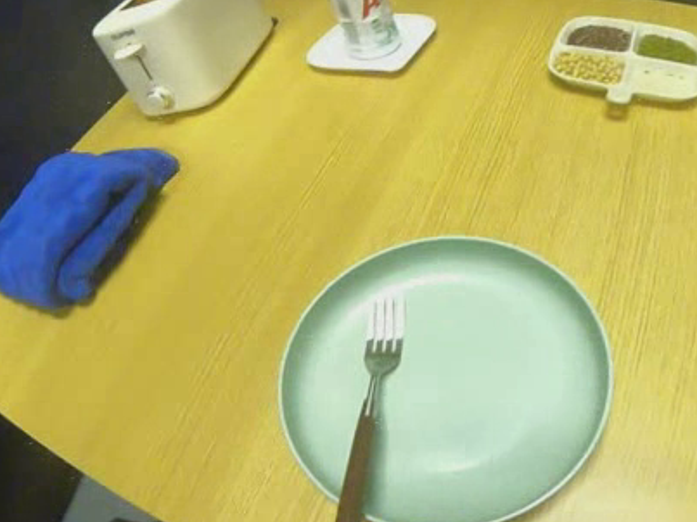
Input: Need the closer of the coaster at 410,45 and the table at 687,203 to the camera.
Output: the table
Input: Camera-wise, pixel 486,355 or the divided tray at 628,61, which is closer?
Output: pixel 486,355
Input: Order the fork at 369,420 and pixel 40,505 by distance to the camera: which is closest?
Output: the fork at 369,420
Input: Between the blue cloth at 73,225 and pixel 153,28, which is at greater depth?
Output: pixel 153,28
Input: Work out which of the plate at 514,374 and the toaster at 180,30 is closer to the camera.
Output: the plate
Input: Find the depth of pixel 677,87.
Output: 18.3 inches
